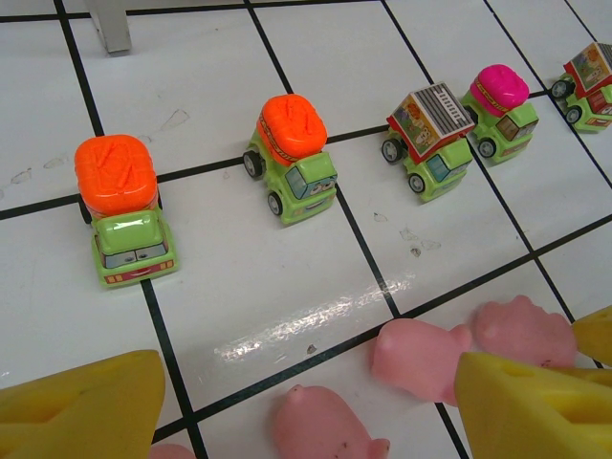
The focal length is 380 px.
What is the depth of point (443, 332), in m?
0.158
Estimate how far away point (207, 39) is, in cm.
20.8
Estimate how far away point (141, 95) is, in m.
0.184
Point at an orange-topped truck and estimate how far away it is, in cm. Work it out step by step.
Position in the image: (120, 201)
Edge pixels: (103, 136), (142, 279)
Size in pixels = √((142 − 103)² + (279 − 136)²) = 148 px
Physical size ≈ 5.5 cm
Depth = focal length × physical size ÷ size in pixels = 380 × 5.5 ÷ 148 = 14.1 cm
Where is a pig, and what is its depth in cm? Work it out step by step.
Position in the image: (415, 359)
Edge pixels: (413, 394), (427, 323)
Size in pixels = √((427 − 413)² + (394 − 323)²) = 72 px
Physical size ≈ 2.9 cm
Depth = focal length × physical size ÷ size in pixels = 380 × 2.9 ÷ 72 = 15.3 cm
